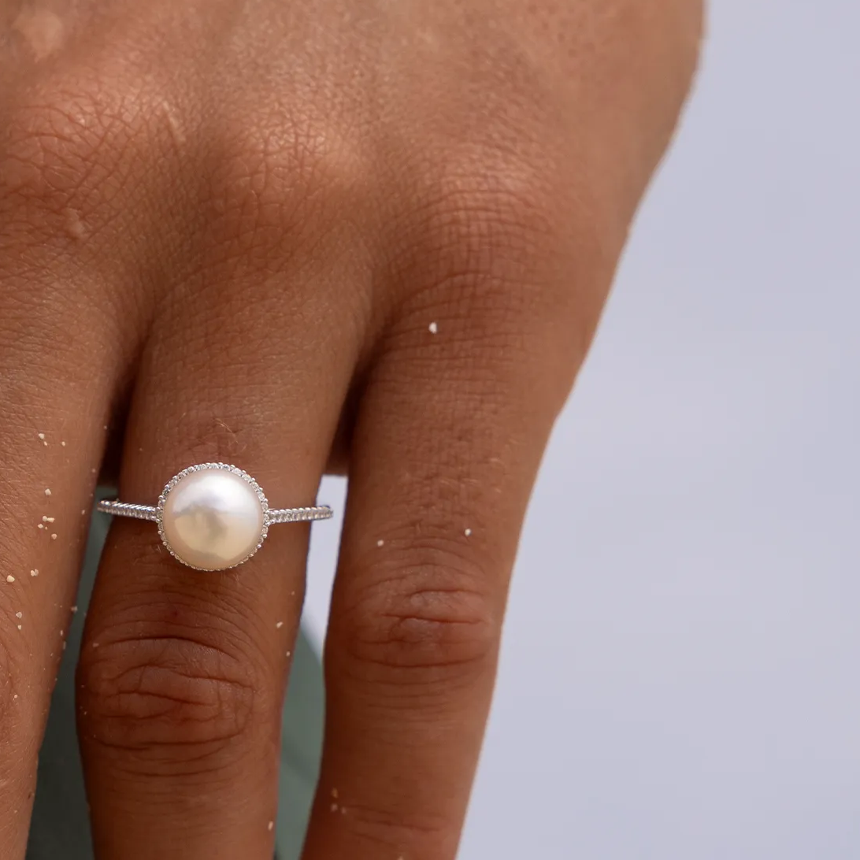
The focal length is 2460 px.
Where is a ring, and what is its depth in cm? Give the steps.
Pixel: (213, 515)
Endpoints: (98, 510), (330, 517)
Size in the image = sqrt((330 - 98)^2 + (517 - 510)^2) = 232 px
Actual size ≈ 2.0 cm
Distance from the camera = focal length * actual size / size in the image = 2460 * 2.0 / 232 = 21.2 cm
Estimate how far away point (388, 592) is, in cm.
22.0
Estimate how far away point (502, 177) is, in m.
0.228
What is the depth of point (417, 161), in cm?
22.7
